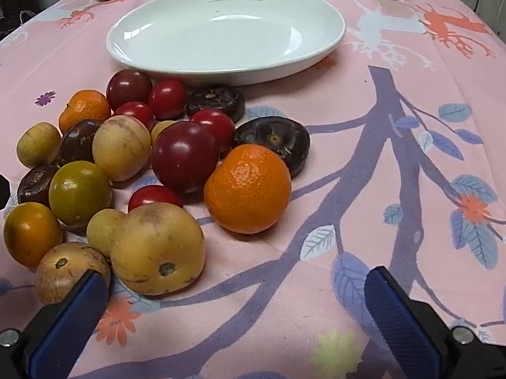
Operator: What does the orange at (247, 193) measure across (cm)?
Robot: 3.9
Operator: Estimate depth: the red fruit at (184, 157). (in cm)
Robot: 16.2
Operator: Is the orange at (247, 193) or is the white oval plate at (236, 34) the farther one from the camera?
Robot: white oval plate
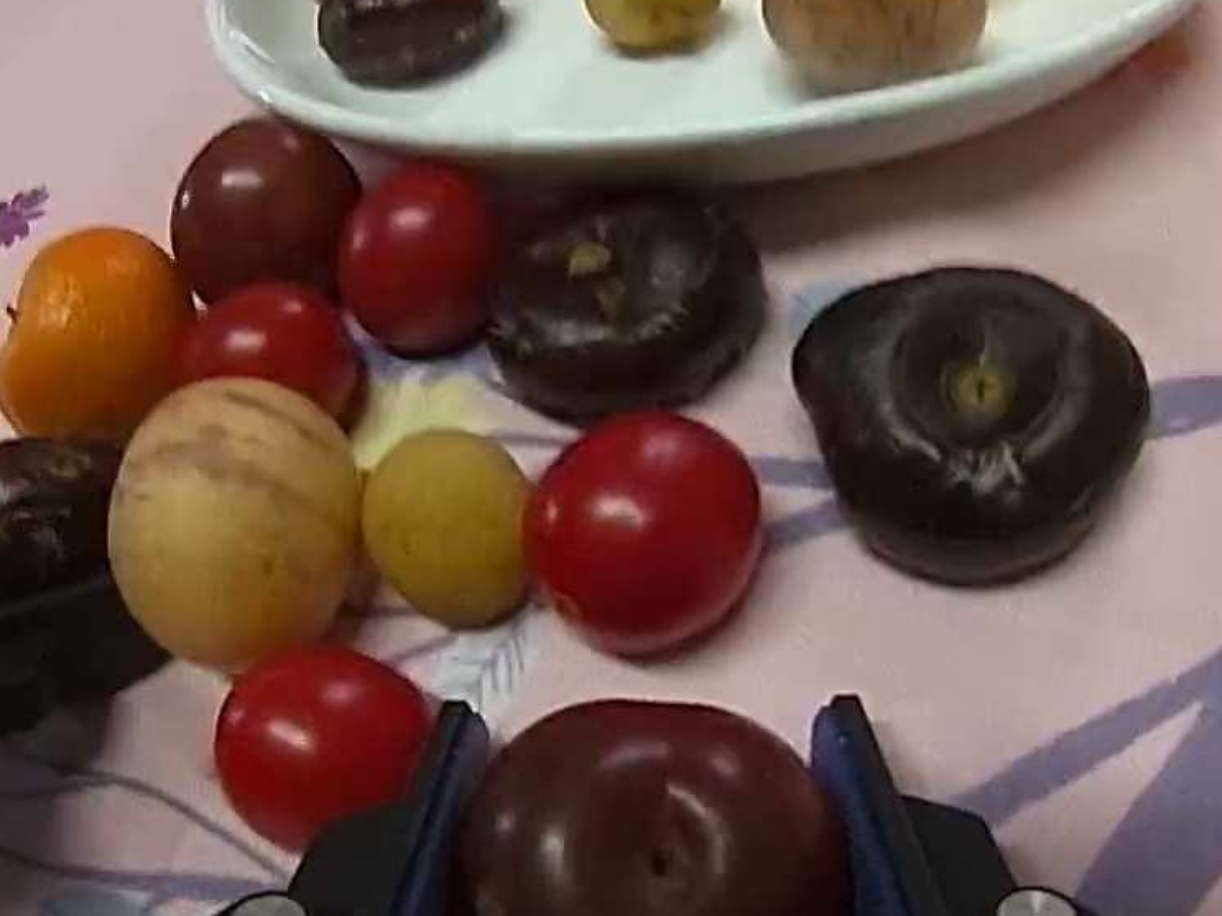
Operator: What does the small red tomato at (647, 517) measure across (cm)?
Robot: 3.1
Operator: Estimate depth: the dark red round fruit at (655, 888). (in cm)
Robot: 8.6
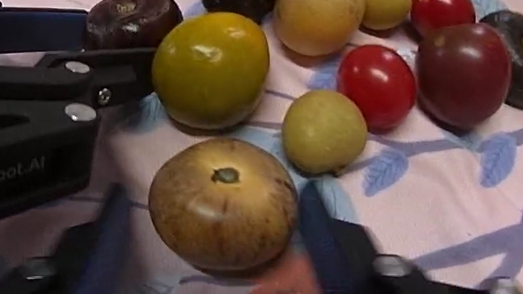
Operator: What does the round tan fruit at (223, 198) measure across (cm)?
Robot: 3.9
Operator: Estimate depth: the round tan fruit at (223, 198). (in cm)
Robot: 9.7
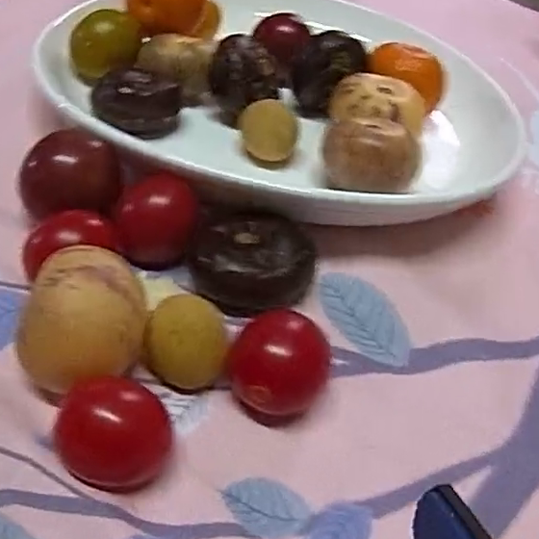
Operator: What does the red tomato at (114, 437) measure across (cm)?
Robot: 3.0
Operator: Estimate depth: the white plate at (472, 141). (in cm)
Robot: 27.5
